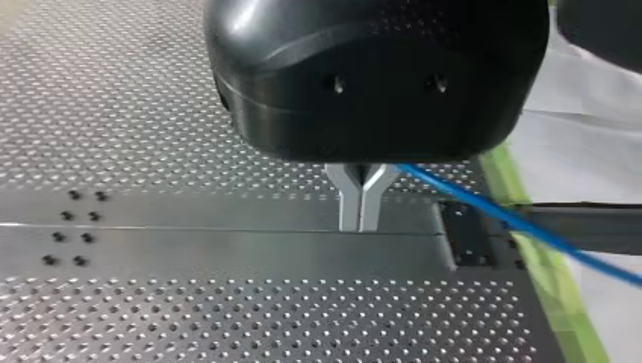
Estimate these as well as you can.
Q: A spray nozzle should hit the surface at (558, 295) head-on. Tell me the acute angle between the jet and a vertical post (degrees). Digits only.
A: 1
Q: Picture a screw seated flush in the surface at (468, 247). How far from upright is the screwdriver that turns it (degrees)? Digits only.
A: 3
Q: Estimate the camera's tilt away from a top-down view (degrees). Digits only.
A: 43
